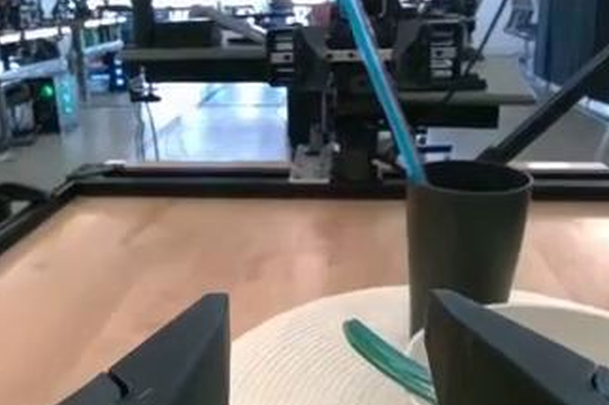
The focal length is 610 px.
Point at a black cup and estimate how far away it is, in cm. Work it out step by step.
Position in the image: (470, 206)
Edge pixels: (408, 246), (519, 246)
Size in the image = 519 - 408 = 111 px
Real size ≈ 6.6 cm
Depth = focal length · real size / size in the image = 610 · 6.6 / 111 = 36.3 cm
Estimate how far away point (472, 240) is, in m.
0.361
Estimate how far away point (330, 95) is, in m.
0.728
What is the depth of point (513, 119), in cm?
105.7
